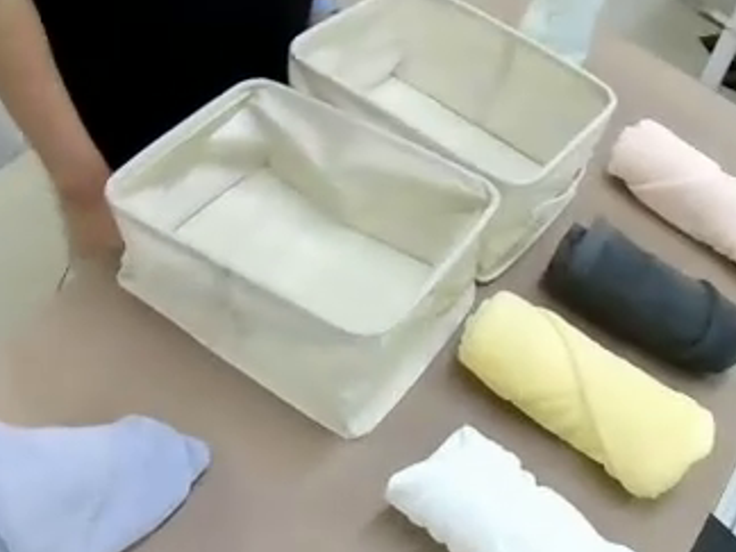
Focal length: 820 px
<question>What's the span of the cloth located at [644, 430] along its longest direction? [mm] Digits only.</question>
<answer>225</answer>
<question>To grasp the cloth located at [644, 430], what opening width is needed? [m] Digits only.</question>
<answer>0.085</answer>
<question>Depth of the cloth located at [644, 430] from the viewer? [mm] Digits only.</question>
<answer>665</answer>
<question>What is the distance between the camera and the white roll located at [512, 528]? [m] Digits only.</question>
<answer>0.597</answer>
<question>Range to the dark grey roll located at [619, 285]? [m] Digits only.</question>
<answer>0.747</answer>
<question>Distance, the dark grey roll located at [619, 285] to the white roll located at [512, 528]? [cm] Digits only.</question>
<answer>28.3</answer>
